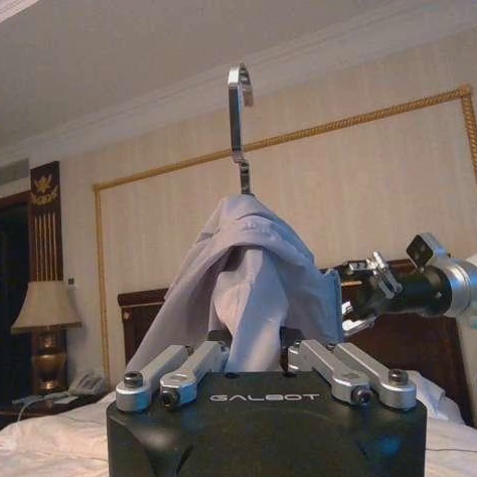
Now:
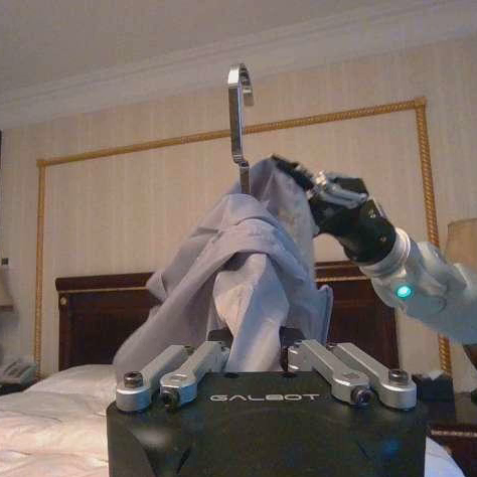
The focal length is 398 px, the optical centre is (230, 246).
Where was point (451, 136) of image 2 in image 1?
out of view
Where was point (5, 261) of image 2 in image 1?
[71, 281]
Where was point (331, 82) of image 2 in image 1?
[368, 80]
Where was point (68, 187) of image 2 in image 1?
[122, 208]
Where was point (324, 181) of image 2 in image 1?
moved
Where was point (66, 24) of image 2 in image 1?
[109, 59]
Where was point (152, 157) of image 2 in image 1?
[197, 173]
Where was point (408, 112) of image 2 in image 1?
[452, 102]
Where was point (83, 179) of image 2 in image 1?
[134, 200]
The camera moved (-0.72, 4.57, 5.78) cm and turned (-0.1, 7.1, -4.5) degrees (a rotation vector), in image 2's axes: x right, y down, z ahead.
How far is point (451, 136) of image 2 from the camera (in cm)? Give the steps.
Match in image 1: out of view, so can't triangulate
Depth: about 192.7 cm
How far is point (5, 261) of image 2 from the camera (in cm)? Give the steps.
Match in image 1: (71, 281)
Lens distortion: small
Without the rotation = (71, 281) rotated by (0.1, -7.1, 4.5) degrees = (8, 267)
Disparity in y = 267 - 261 = 6 px, too small to triangulate
Depth: about 267.8 cm
